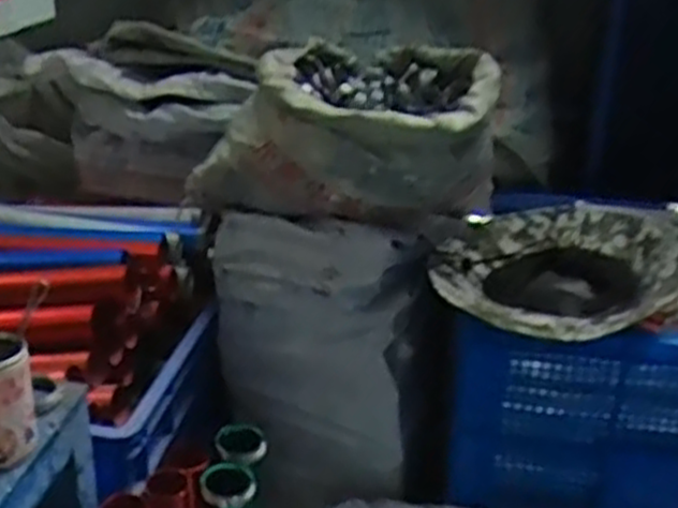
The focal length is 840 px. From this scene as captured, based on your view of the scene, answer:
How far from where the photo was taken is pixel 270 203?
1.22 meters

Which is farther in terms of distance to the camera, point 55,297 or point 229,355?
point 229,355

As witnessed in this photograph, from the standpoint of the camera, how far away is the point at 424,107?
131.5 centimetres

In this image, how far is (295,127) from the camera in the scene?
1146 millimetres

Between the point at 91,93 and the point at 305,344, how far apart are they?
0.60 meters

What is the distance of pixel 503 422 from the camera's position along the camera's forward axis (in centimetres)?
115.7

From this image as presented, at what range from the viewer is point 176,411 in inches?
44.77

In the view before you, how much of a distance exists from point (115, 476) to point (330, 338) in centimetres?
38.0

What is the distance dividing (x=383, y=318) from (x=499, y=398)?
196mm

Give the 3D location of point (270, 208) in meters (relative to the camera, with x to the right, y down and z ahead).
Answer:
(-0.100, -0.067, 1.231)

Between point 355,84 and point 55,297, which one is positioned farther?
point 355,84

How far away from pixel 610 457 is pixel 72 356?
0.72m

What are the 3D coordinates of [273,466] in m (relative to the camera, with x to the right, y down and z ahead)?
(-0.103, 0.331, 1.305)

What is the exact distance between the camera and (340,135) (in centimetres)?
112.4

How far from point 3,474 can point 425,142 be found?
0.64 metres

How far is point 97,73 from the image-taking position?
1450mm

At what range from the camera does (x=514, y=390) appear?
3.702 ft

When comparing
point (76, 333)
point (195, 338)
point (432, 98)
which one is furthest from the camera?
point (432, 98)

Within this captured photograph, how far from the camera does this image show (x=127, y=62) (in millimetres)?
1503

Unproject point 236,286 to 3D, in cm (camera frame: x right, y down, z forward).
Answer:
(-15.3, 4.9, 125.1)

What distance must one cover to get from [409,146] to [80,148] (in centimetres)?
68.3

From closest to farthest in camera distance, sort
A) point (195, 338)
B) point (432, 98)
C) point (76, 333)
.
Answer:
point (76, 333) → point (195, 338) → point (432, 98)

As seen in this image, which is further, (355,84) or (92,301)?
(355,84)
